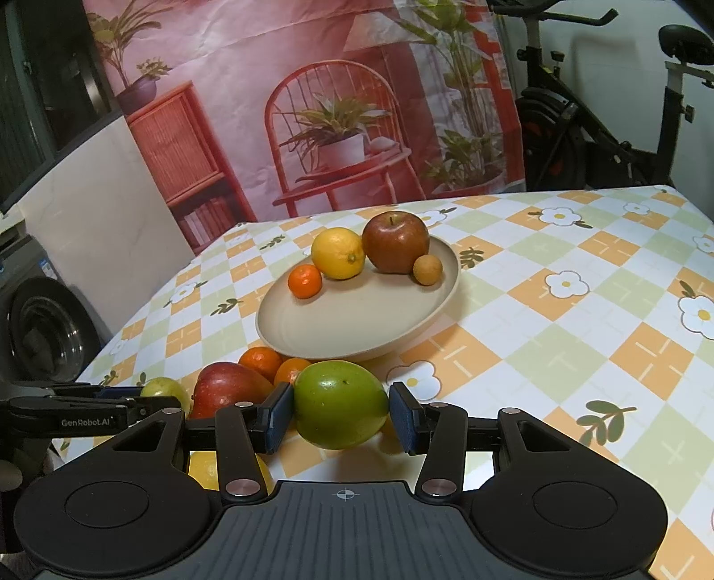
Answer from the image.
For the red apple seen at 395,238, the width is 2.5 in.
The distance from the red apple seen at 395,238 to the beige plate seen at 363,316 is 3.1 in.
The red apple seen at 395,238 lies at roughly 11.7 in from the camera.
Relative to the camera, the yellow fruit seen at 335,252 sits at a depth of 12.9 in.
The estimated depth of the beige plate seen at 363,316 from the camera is 11.7 in.
